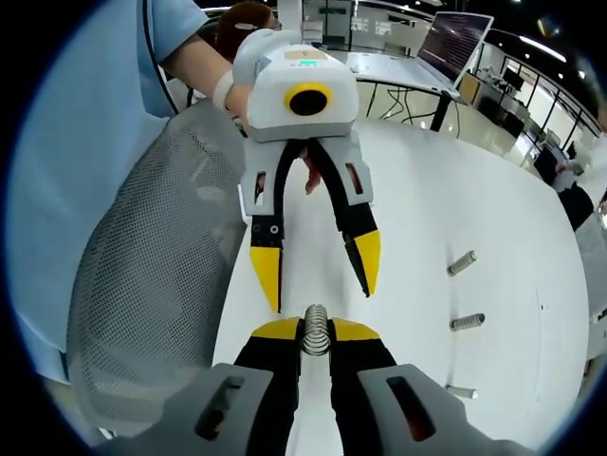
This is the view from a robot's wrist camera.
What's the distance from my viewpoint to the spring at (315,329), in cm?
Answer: The camera is 11.0 cm from the spring at (315,329).
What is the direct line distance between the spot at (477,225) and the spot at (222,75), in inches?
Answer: The distance is about 17.7 in.
